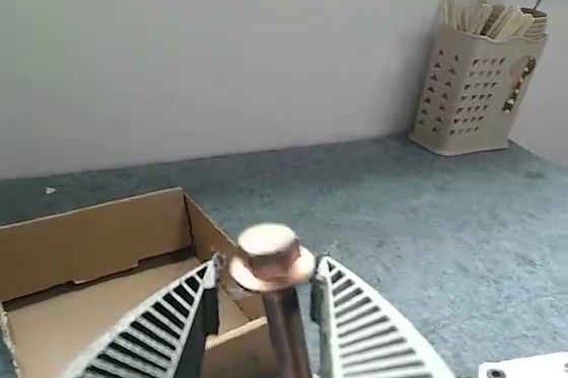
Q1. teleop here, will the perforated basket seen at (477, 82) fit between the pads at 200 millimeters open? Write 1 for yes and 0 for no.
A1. 1

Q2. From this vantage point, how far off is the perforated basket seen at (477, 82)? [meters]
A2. 0.587

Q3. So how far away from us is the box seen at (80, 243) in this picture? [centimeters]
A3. 33.6

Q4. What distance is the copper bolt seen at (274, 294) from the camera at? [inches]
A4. 4.3

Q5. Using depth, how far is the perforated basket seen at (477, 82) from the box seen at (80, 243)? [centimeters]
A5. 52.2

